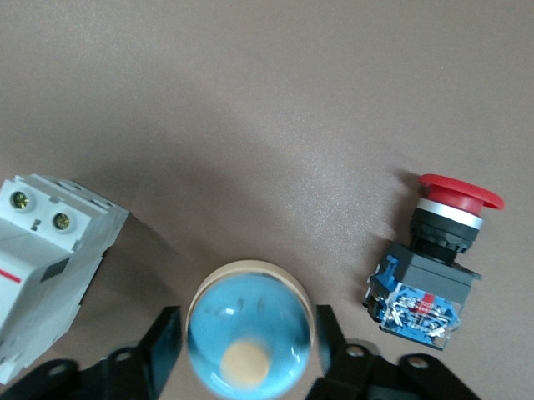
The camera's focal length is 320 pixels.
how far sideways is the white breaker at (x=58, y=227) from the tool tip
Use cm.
7.1 cm left
